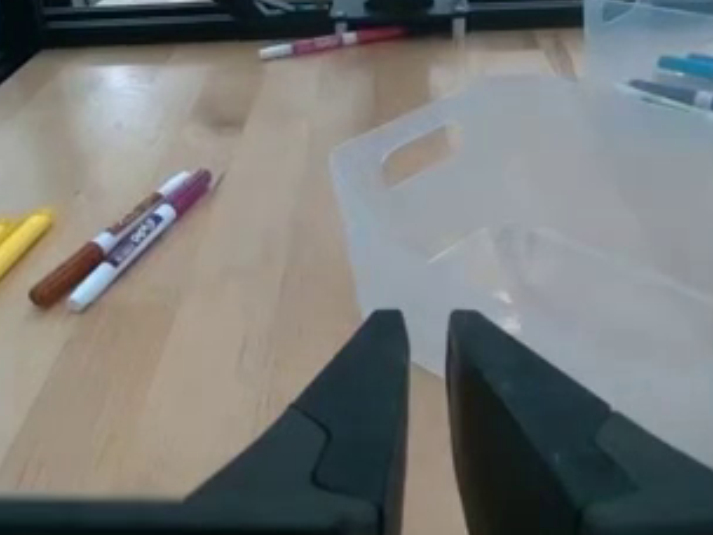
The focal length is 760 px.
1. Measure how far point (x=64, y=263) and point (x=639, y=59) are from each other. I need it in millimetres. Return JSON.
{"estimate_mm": 378}
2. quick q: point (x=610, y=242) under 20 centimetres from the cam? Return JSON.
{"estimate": false}
